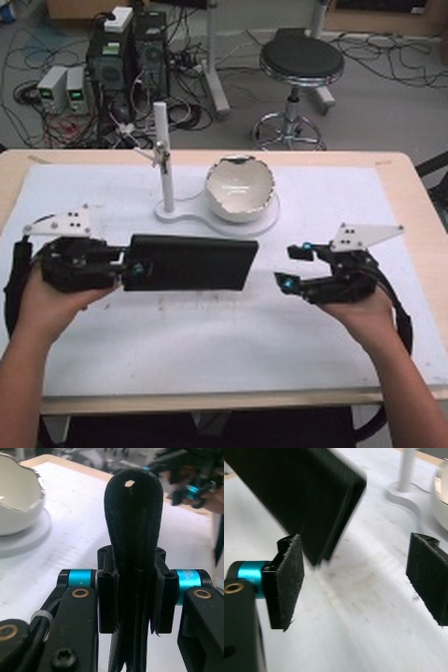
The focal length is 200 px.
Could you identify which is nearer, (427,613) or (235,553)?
(427,613)

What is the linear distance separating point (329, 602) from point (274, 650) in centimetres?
7.3

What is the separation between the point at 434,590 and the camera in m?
0.085

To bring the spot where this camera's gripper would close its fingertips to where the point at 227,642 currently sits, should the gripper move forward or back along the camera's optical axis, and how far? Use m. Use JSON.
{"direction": "back", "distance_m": 0.061}

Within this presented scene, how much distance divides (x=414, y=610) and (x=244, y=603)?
0.623 ft

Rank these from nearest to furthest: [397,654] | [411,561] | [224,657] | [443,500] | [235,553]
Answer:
[224,657] → [411,561] → [397,654] → [443,500] → [235,553]

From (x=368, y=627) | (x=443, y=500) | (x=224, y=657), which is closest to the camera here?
(x=224, y=657)

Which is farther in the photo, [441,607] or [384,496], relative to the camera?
[384,496]

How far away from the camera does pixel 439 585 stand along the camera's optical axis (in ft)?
0.268

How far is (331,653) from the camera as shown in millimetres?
192

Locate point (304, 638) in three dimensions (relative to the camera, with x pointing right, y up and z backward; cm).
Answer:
(-3.1, -7.9, -20.4)

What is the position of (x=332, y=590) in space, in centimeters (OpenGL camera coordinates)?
(-0.4, -3.6, -24.2)

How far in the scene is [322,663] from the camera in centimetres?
18.6

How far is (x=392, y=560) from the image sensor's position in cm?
26.4

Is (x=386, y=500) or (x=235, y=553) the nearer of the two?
(x=235, y=553)

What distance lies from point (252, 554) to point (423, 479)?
0.354m

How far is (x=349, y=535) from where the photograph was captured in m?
0.308

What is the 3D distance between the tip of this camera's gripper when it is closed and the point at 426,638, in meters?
0.130

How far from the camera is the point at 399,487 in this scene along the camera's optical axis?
1.161ft

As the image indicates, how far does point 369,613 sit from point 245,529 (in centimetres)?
25.5

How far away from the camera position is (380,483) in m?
0.411

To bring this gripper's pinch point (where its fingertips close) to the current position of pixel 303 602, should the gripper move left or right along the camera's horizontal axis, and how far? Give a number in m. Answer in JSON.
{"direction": "left", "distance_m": 0.048}

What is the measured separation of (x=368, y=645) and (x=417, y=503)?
241 millimetres

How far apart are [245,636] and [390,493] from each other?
1.165 feet

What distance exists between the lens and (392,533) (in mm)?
302

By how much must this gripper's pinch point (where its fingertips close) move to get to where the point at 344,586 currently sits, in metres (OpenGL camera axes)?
(-0.001, -0.025, -0.131)

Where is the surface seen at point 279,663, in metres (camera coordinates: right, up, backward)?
(-0.053, -0.097, -0.191)
